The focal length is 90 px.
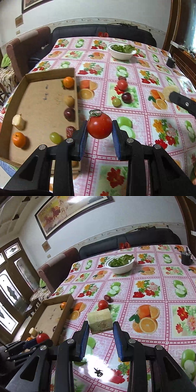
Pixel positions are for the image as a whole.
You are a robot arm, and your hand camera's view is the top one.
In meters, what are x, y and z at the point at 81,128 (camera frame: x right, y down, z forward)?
(-0.019, 0.034, 0.100)

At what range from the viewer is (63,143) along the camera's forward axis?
73 mm

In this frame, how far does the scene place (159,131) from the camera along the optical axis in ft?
0.63

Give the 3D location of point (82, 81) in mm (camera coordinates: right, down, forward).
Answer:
(-54, -55, 308)

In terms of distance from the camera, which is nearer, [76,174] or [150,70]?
[76,174]

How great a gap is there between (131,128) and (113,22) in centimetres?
175.7

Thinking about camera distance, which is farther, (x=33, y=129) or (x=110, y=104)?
(x=110, y=104)

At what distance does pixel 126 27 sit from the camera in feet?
3.90

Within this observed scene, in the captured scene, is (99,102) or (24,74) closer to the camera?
(99,102)

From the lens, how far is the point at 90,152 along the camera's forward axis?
0.536 feet

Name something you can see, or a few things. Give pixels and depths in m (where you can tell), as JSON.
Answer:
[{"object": "red tomato", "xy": [99, 126], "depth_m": 0.100}, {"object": "dark plum", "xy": [126, 97], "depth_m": 0.243}, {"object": "cardboard tray", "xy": [12, 104]}, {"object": "green grape", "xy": [116, 102], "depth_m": 0.237}, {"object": "fruit-print tablecloth", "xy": [157, 136], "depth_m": 0.183}]

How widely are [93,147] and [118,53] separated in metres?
0.37

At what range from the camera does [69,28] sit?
1210 millimetres

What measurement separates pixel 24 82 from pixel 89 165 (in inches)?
13.38

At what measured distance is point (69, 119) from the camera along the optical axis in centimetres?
19.8

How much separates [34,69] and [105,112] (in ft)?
1.30

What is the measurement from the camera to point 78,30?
3.956 feet

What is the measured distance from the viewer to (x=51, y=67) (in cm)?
36.6
